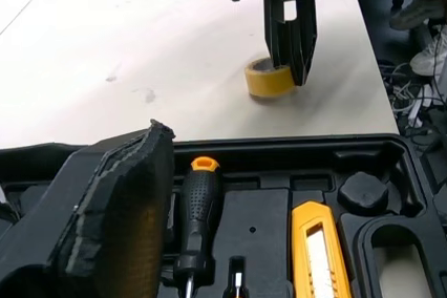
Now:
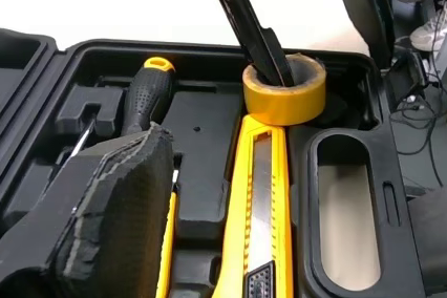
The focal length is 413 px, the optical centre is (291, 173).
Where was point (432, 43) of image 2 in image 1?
[433, 68]
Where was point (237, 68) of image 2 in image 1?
[278, 157]
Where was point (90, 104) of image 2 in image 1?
hidden
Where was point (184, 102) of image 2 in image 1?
[235, 202]
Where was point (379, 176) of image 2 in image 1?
[434, 266]
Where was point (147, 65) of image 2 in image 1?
[195, 168]
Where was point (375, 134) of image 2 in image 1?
[422, 220]
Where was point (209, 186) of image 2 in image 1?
[274, 290]
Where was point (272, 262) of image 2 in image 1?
out of view
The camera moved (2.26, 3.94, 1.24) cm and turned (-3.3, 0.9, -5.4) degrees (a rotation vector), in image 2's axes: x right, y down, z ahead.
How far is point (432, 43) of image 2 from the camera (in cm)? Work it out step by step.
In image 1: (433, 68)
Lens distortion: small
With the camera's turn undone = (433, 68) rotated by (3.3, -0.9, 5.4) degrees = (438, 57)
Shift in y = 57 - 43 = 14 px
Pixels from centre = 57 - 173 = -116 px
Depth = (focal length × move down - pixels from centre × move ahead) / shift = (413 × 3.94 - (-116) × 1.24) / 14 = (1627.22 - (-143.84)) / 14 = 1771.06 / 14 = 126.5 cm
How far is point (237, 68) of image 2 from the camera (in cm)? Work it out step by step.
In image 1: (278, 157)
Lens distortion: small
With the camera's turn undone = (278, 157) rotated by (3.3, -0.9, 5.4) degrees = (274, 132)
Shift in y = 132 - 68 = 64 px
Pixels from centre = 132 - 173 = -41 px
Depth = (focal length × move down - pixels from centre × move ahead) / shift = (413 × 3.94 - (-41) × 1.24) / 64 = (1627.22 - (-50.84)) / 64 = 1678.06 / 64 = 26.2 cm
